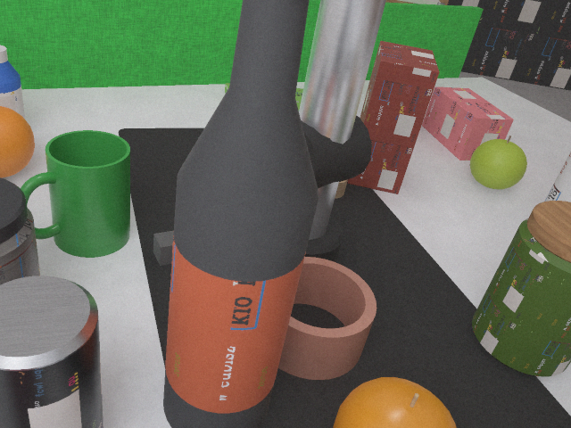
Measured from the camera, the closer of the box at (395, 112) and the cube at (163, 247) is the cube.
The jar at (553, 287) has a depth from the camera of 40.8 centimeters.
Between the surface at (384, 199) and the surface at (273, 279), the object deeper in the scene is the surface at (384, 199).
The surface at (18, 358) sits 24.0 centimeters from the camera.
